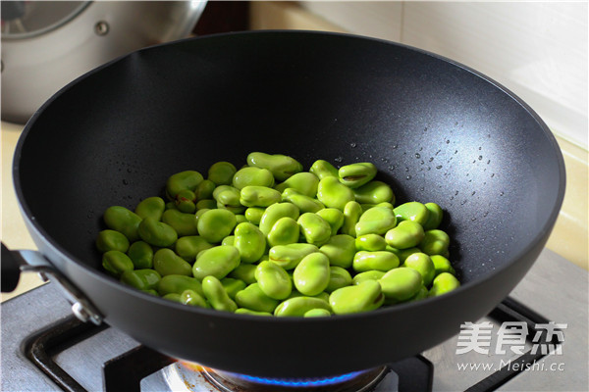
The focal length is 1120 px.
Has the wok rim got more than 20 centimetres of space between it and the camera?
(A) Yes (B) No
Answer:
A
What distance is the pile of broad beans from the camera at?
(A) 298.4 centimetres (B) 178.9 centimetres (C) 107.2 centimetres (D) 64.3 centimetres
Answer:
D
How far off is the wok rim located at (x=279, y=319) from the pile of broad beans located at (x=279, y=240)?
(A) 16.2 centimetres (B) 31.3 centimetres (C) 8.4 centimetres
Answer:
A
